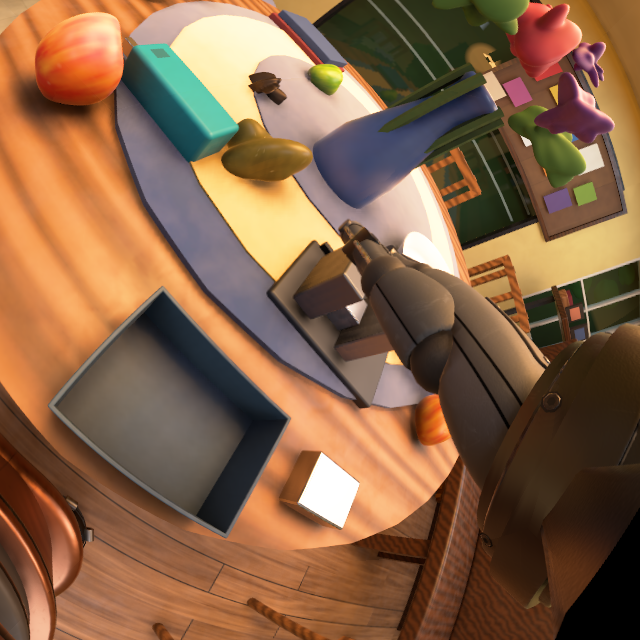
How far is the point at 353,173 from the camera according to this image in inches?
15.40

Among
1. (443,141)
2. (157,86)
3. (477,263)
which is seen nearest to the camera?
(157,86)

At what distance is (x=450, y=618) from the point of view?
32.19 inches

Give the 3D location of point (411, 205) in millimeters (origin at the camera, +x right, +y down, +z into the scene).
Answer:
(217, -271, 675)

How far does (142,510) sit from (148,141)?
94.8cm

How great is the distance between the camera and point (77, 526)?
39.9 centimetres

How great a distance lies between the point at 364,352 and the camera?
30.9 centimetres

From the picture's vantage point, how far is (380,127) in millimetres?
351

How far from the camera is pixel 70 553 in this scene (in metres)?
0.35

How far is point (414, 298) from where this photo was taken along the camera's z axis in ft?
0.28

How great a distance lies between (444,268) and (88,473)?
65.6 centimetres

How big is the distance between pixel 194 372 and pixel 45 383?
11.3cm

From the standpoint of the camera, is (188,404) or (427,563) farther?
(427,563)

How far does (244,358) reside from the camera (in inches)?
10.31

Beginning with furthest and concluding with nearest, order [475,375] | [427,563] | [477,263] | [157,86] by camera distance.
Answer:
[477,263] → [427,563] → [157,86] → [475,375]

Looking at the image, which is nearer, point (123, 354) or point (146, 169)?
point (123, 354)

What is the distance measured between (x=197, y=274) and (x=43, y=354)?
0.14 m

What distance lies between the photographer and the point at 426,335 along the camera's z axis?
7.9cm

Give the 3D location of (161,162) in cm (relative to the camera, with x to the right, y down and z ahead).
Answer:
(-14.4, -14.4, 23.0)

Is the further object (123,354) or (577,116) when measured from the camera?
(577,116)

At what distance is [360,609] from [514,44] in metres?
2.10

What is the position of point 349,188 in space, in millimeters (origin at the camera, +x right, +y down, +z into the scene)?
(42, -187, 411)

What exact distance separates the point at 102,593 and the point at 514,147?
360.5cm
